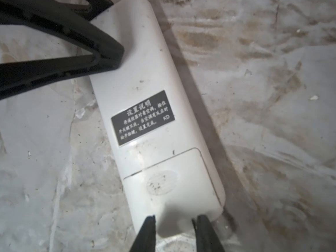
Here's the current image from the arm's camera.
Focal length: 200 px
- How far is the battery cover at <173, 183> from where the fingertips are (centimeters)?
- 1.9cm
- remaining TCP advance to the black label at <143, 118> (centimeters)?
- 3.7cm
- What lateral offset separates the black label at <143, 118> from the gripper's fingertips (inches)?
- left 0.7in
